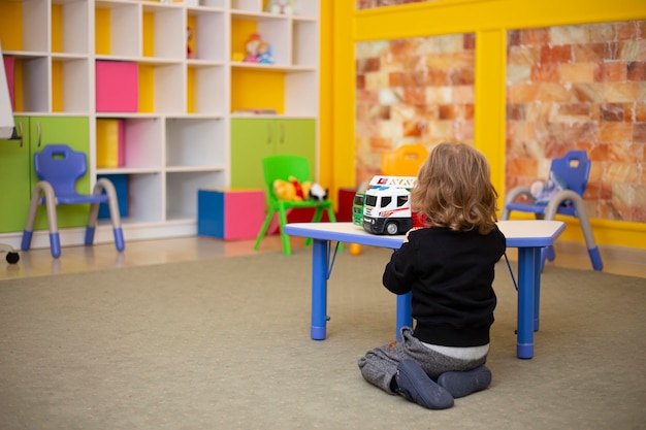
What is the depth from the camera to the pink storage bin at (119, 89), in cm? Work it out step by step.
Edge pixels: (117, 61), (117, 112)
True span across the view ≈ 34.3 cm
Apparent span = 112 - 61 = 51 px
Focal length ≈ 910 px
Distance from the camera = focal length × true span / apparent span = 910 × 34.3 / 51 = 612.0 cm
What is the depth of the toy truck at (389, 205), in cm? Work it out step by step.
Edge pixels: (389, 175), (389, 235)
True span across the view ≈ 21.7 cm
Apparent span = 235 - 175 = 60 px
Distance from the camera = focal length × true span / apparent span = 910 × 21.7 / 60 = 329.1 cm
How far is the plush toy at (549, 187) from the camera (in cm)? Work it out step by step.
Edge pixels: (534, 201), (562, 180)
True span across the view ≈ 20.8 cm
Apparent span = √((562 - 534)² + (201 - 180)²) = 35 px
Distance from the camera = focal length × true span / apparent span = 910 × 20.8 / 35 = 540.8 cm
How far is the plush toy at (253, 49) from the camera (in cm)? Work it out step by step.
Edge pixels: (255, 32), (250, 62)
True span across the view ≈ 23.2 cm
Apparent span = √((255 - 250)² + (62 - 32)²) = 30 px
Distance from the camera = focal length × true span / apparent span = 910 × 23.2 / 30 = 703.7 cm
